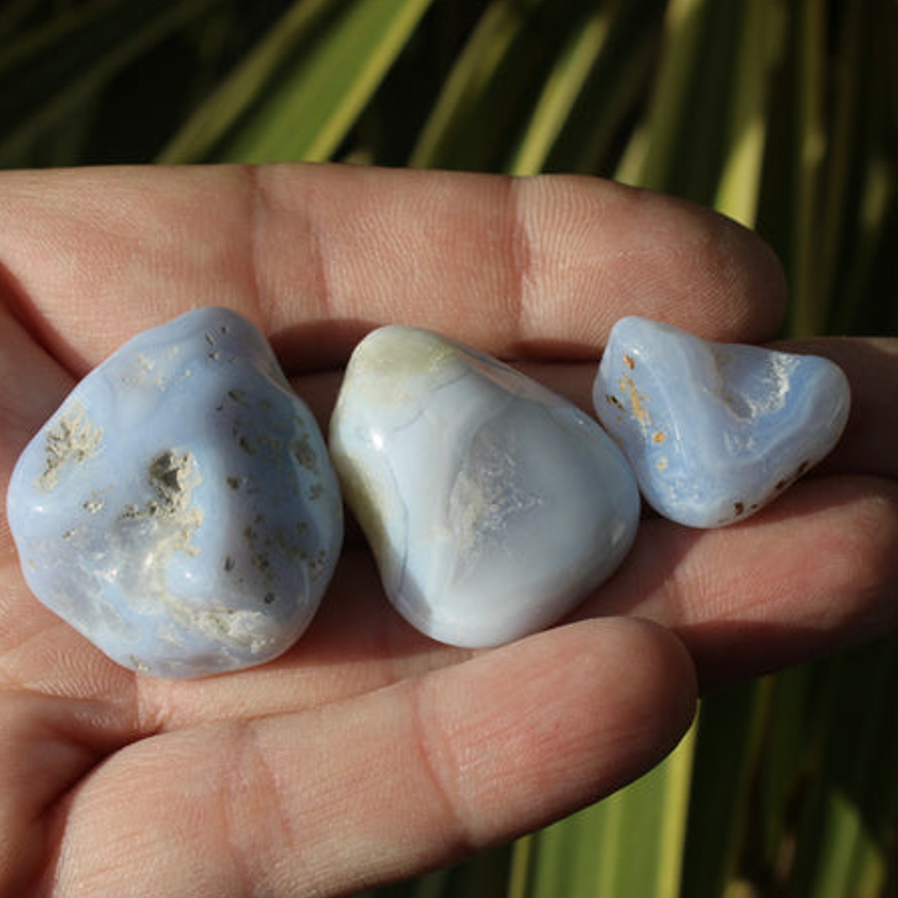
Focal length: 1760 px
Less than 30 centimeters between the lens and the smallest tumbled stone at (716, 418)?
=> Yes.
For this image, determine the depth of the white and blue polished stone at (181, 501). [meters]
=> About 0.169 meters.
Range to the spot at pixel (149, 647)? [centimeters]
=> About 17.0 centimeters.
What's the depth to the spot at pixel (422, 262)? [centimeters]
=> About 19.5 centimeters.
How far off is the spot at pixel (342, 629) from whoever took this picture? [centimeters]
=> About 17.9 centimeters.
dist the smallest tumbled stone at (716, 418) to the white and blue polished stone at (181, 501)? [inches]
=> About 2.1 inches.
